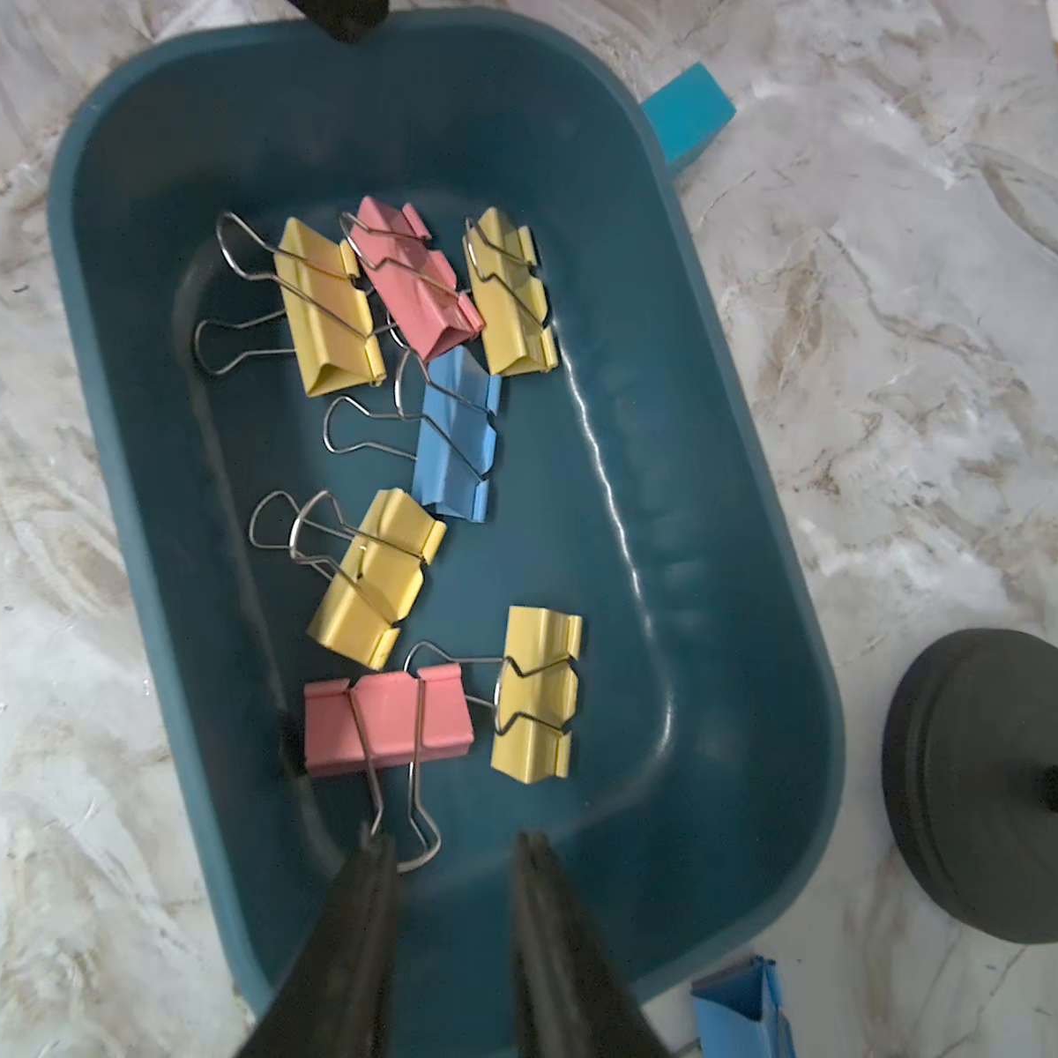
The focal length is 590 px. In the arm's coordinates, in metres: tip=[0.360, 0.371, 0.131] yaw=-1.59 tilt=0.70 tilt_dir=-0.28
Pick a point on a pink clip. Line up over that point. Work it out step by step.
Pink clip: at (392, 723)
Spot straight below the gripper: (394, 766)
Offset right in the picture ≈ 0.000 m
Offset up in the picture ≈ 0.011 m
Picture right, in the arm's axes = (cos(yaw), sin(yaw)) = (cos(-1.59), sin(-1.59)) = (-0.019, -1.000)
Picture up, in the arm's axes = (-sin(yaw), cos(yaw)) = (1.000, -0.019)
Move = offset right * picture right + offset up * picture up = 0.000 * (-0.019, -1.000) + 0.011 * (1.000, -0.019) = (0.011, 0.000) m
New position = tip + move = (0.360, 0.371) + (0.011, 0.000) = (0.371, 0.371) m
Distance to move = sqrt(0.011^2 + 0.000^2) = 0.011 m
Lined up to begin with (within 0.02 m)? 0.011 < 0.02, so yes
